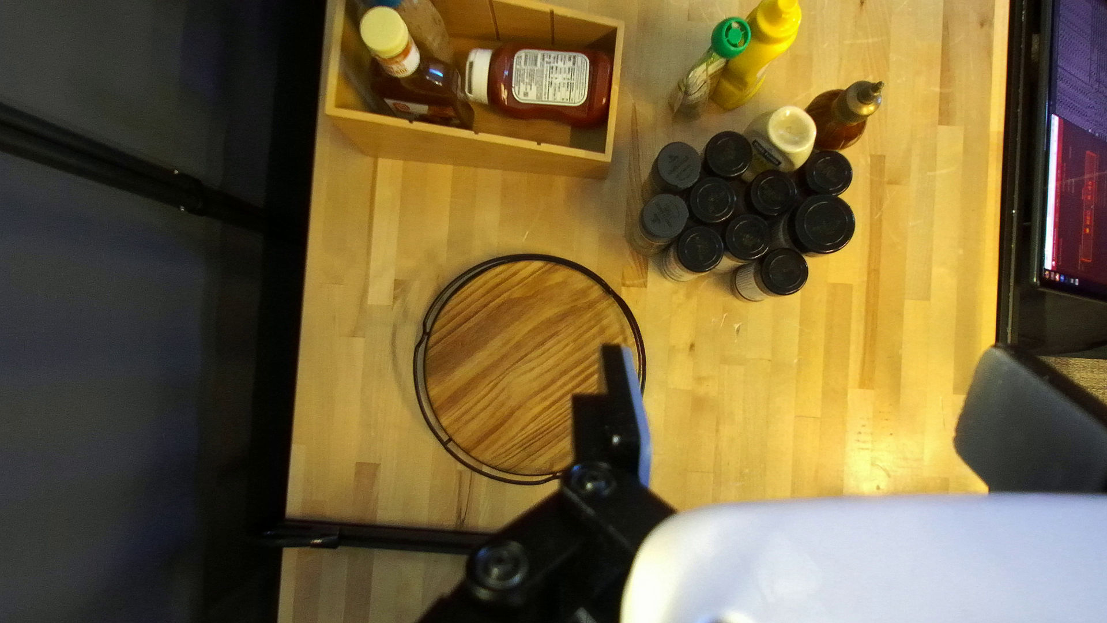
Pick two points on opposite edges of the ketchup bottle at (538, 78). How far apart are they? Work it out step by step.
Real size: about 6.8 cm
Edge pixels: (535, 117), (541, 48)
Size in pixels = sqrt((541 - 535)^2 + (117 - 48)^2) = 69 px
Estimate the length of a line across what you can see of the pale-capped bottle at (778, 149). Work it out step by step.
Real size: about 5.7 cm
Edge pixels: (770, 110), (783, 171)
Size in pixels = sqrt((783 - 770)^2 + (171 - 110)^2) = 62 px
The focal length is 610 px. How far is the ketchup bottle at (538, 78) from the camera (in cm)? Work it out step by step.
Depth = focal length * real size / size in pixels = 610 * 6.8 / 69 = 60.1 cm
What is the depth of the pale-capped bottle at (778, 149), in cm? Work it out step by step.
Depth = focal length * real size / size in pixels = 610 * 5.7 / 62 = 56.1 cm
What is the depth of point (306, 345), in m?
0.678
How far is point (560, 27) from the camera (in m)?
0.625
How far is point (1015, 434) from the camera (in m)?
0.133
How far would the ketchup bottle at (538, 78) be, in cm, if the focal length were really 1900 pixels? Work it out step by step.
Depth = focal length * real size / size in pixels = 1900 * 6.8 / 69 = 187.2 cm
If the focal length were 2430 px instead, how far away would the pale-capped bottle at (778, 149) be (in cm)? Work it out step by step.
Depth = focal length * real size / size in pixels = 2430 * 5.7 / 62 = 223.4 cm
